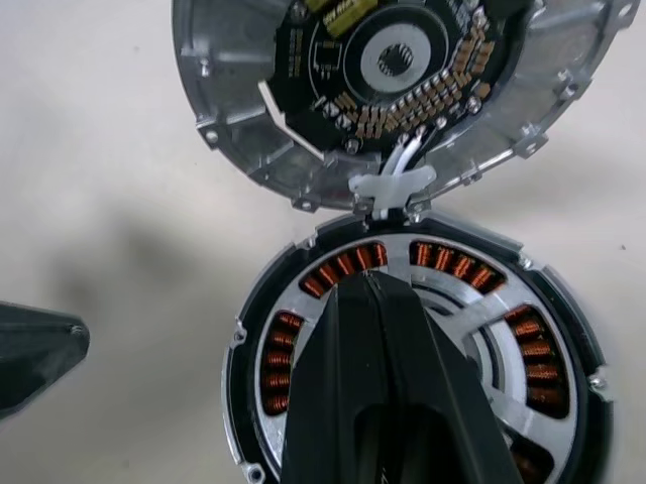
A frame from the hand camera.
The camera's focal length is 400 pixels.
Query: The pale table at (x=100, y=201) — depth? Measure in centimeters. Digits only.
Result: 18.5
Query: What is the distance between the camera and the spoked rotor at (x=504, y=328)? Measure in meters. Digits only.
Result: 0.105
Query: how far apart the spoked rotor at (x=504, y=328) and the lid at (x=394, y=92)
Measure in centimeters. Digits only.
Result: 6.7
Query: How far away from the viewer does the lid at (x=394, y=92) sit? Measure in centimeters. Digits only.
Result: 9.5
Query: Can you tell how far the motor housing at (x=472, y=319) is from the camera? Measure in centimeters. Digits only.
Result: 10.3
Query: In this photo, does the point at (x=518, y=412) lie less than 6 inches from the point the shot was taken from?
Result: Yes.
